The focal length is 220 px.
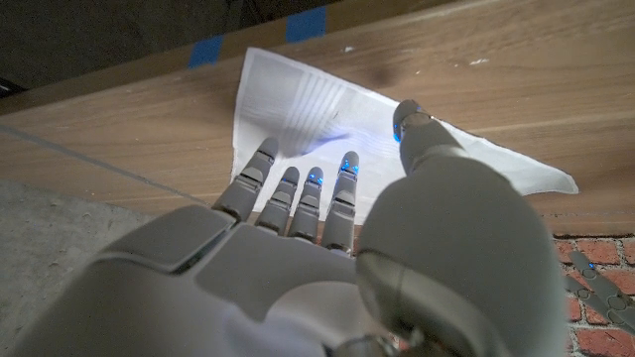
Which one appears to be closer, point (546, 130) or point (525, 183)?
point (546, 130)

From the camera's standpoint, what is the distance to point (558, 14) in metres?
0.11

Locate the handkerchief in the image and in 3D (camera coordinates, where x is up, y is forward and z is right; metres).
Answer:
(327, 109), at (0.055, 0.171, 0.005)

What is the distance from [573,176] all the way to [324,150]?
0.33 metres

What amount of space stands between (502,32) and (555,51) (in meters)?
0.04

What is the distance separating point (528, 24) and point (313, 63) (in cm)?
11.2

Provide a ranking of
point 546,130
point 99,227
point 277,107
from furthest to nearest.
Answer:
1. point 99,227
2. point 546,130
3. point 277,107

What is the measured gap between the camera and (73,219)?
41.6 centimetres

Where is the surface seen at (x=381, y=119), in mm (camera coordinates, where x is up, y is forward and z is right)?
(51, 182, 50)

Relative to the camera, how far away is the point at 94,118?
18.8 cm

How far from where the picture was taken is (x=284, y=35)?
12.7 cm

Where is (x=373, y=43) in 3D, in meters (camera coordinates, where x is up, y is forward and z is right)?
(0.073, 0.121, 0.029)

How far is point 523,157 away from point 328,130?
0.22 m

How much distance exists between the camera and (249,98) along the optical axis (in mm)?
162

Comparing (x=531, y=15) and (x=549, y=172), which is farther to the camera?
(x=549, y=172)

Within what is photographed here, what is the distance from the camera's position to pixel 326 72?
140 mm

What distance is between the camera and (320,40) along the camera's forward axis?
0.397 feet

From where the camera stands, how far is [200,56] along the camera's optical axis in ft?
0.47
